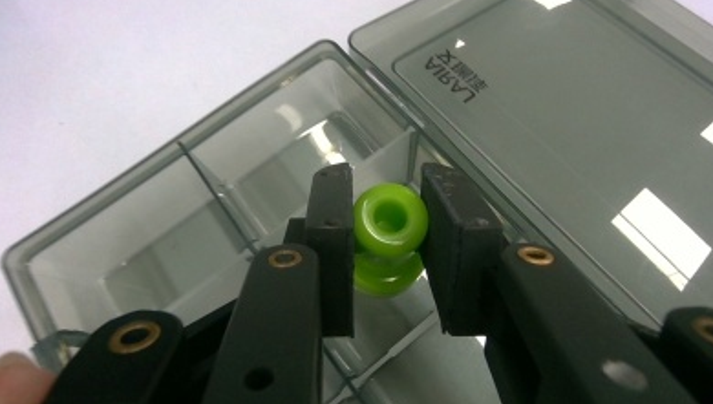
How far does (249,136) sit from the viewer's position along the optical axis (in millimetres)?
153

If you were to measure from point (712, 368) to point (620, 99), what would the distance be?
155 millimetres

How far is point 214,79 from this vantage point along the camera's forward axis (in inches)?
7.59

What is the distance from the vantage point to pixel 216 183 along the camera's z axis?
15.9cm

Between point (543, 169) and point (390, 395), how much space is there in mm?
108

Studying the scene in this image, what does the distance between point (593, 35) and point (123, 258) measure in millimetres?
230

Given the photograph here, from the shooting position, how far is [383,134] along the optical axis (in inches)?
6.75

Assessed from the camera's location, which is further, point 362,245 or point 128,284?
point 128,284

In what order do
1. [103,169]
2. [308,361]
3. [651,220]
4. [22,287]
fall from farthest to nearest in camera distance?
[103,169]
[651,220]
[22,287]
[308,361]

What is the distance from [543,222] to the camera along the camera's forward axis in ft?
0.51

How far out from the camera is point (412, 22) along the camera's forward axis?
0.20m

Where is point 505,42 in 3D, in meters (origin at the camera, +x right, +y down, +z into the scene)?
(0.070, -0.075, 0.188)

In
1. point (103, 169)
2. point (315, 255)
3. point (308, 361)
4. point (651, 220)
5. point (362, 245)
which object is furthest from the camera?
point (103, 169)

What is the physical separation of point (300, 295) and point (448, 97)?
14.0 centimetres

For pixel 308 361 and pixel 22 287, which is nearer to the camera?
pixel 308 361

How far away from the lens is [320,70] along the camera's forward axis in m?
0.15

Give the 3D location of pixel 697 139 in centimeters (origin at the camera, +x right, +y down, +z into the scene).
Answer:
(14.2, -2.6, 16.4)

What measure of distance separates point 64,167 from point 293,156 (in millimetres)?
106

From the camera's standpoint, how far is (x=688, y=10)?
0.19m

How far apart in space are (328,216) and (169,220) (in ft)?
0.35

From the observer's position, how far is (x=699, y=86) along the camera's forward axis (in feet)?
0.56

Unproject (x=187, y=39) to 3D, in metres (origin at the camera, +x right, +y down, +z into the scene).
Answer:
(-0.086, -0.083, 0.203)
